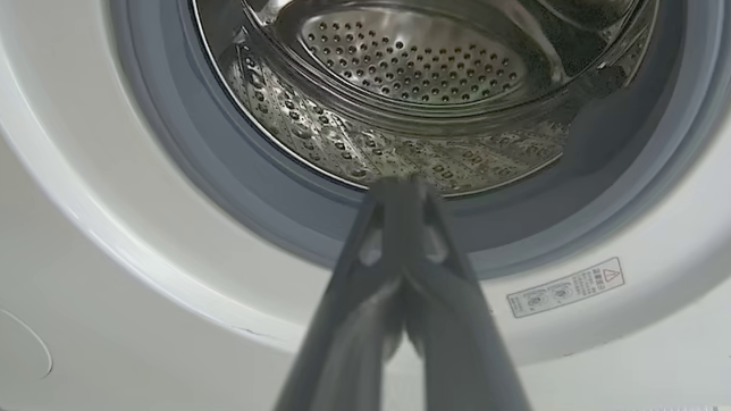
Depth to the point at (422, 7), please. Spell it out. sixty-seven centimetres
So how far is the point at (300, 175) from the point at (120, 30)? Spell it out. sixteen centimetres
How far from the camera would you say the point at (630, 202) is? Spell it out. thirty-four centimetres
